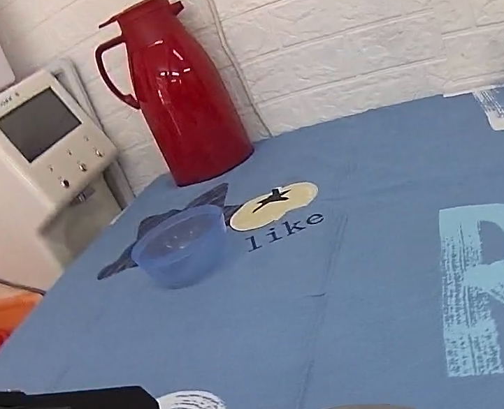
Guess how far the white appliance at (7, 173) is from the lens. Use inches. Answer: 29.3 in
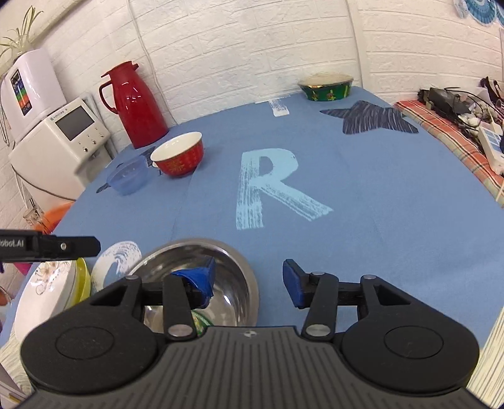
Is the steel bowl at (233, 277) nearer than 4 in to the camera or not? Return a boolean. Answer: false
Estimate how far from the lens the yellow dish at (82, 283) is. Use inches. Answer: 9.3 in
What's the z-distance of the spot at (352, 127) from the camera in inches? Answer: 15.8 in
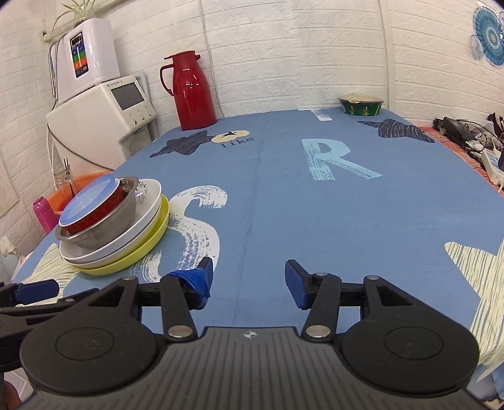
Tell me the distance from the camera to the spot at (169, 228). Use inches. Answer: 11.9 in
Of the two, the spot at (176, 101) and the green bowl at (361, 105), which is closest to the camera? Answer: the green bowl at (361, 105)
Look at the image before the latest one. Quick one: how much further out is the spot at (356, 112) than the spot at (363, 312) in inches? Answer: 15.2 in
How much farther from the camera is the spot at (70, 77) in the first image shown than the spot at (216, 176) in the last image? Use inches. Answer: 19.1 in
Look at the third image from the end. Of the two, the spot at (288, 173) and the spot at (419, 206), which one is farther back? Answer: the spot at (288, 173)
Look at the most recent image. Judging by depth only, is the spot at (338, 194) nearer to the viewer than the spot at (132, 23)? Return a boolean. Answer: true
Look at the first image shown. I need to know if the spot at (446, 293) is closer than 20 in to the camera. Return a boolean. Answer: true
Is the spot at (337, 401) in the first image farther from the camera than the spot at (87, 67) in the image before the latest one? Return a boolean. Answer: false
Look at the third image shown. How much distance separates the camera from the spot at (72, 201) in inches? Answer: 10.3 in
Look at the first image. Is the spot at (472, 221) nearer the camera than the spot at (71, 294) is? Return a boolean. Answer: true
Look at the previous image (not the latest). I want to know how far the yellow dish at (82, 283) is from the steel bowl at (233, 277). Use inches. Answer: 8.5 in
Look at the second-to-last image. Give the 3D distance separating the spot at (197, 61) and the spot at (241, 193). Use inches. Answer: 21.8 in
